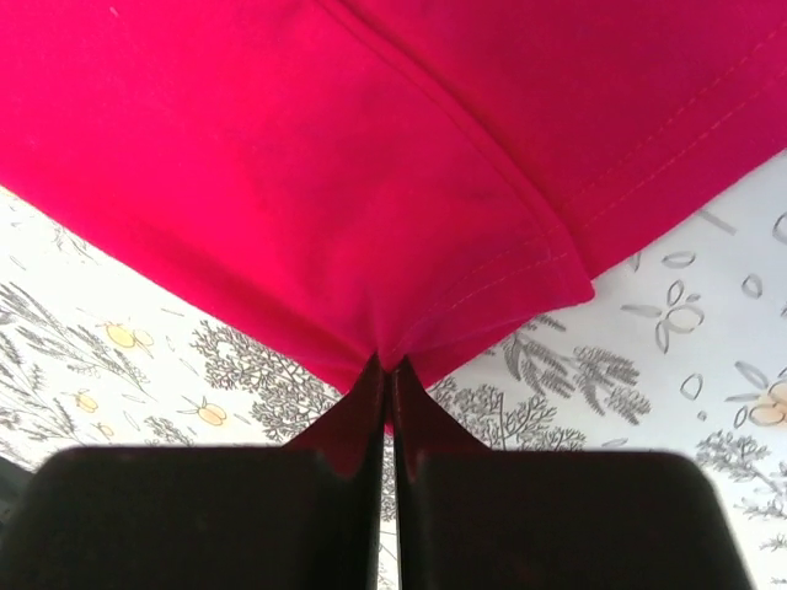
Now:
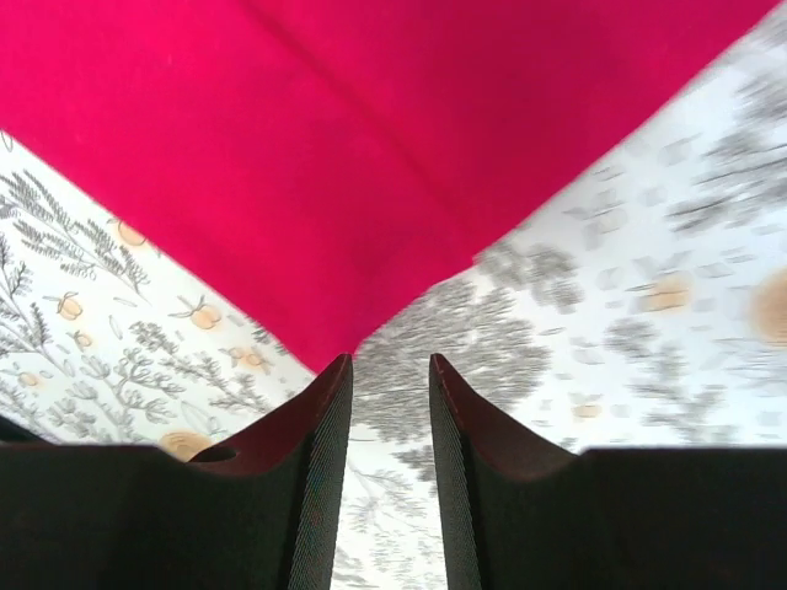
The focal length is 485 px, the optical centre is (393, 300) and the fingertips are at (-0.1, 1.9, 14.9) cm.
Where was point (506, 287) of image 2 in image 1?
[545, 394]
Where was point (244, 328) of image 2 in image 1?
[253, 426]
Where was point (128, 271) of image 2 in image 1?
[127, 371]
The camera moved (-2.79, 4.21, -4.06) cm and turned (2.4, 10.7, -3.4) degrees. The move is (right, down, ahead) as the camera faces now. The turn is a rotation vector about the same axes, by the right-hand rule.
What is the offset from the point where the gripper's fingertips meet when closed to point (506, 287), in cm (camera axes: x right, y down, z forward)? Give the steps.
Match in image 1: (545, 394)
Lens distortion: small
With the camera's turn undone = (545, 394) rotated by (-2.4, -10.7, 3.4) degrees = (445, 417)
Parallax in y = 417 − 287 = 130 px
Pixels from centre = 417 − 300 = 117 px
Depth = (focal length × move down − pixels from centre × move ahead) / parallax = (485 × 4.21 − 117 × (-4.06)) / 130 = (2041.85 − (-475.02)) / 130 = 2516.87 / 130 = 19.4 cm
Right of the camera = (x − centre x) × depth / focal length = (506 − 393) × 19.4 / 485 = 4.5 cm
Down from the camera = (y − centre y) × depth / focal length = (287 − 300) × 19.4 / 485 = -0.5 cm
From the fingertips = (right, down, depth) − fingertips = (4.5, -0.5, 19.4) − (-0.1, 1.9, 14.9) = (4.6, -2.4, 4.5) cm
If I closed now, would that point be between the fingertips? no
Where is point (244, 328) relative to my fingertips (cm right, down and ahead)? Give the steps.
Match in image 1: (253, 426)
Lens distortion: small
With the camera's turn undone = (253, 426) rotated by (-2.4, -10.7, 3.4) degrees = (137, 447)
Parallax in y = 447 − 328 = 119 px
Pixels from centre = 447 − 300 = 147 px
Depth = (focal length × move down − pixels from centre × move ahead) / parallax = (485 × 4.21 − 147 × (-4.06)) / 119 = (2041.85 − (-596.82)) / 119 = 2638.67 / 119 = 22.2 cm
Right of the camera = (x − centre x) × depth / focal length = (244 − 393) × 22.2 / 485 = -6.8 cm
Down from the camera = (y − centre y) × depth / focal length = (328 − 300) × 22.2 / 485 = 1.3 cm
From the fingertips = (right, down, depth) − fingertips = (-6.8, 1.3, 22.2) − (-0.1, 1.9, 14.9) = (-6.7, -0.6, 7.3) cm
If I closed now, would that point be between the fingertips? no
